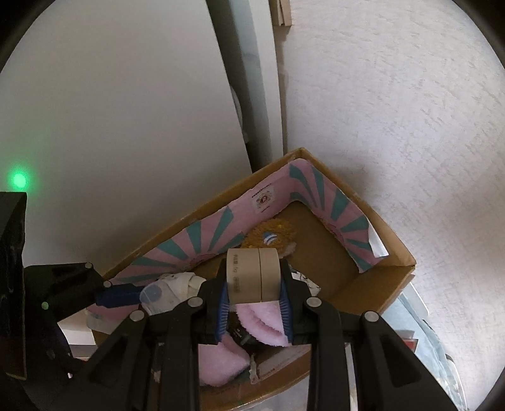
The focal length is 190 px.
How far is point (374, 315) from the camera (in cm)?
6.1
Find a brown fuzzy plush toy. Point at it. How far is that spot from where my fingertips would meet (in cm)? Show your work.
Where the fingertips would meet: at (253, 268), depth ≈ 12.9 cm
Brown fuzzy plush toy: at (274, 233), depth ≈ 21.7 cm
Forward = object depth − fingertip depth = 21.7 − 12.9 = 8.8 cm
Right of the fingertips ≈ 2.4 cm
Down from the fingertips ≈ -1.5 cm
Straight-line distance = √(forward² + right² + down²) = √(8.8² + 2.4² + (-1.5)²) = 9.2 cm
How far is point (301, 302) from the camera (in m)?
0.08
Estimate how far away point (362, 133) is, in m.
0.14
